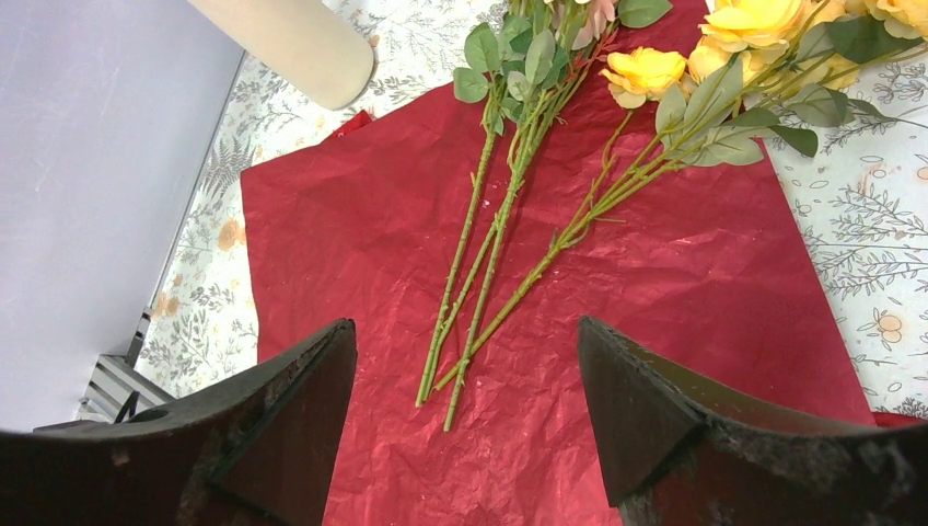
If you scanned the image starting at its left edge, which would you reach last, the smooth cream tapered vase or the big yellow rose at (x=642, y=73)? the big yellow rose
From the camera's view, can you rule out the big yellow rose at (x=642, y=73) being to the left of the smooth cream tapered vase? yes
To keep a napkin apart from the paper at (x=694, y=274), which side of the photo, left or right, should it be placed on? left
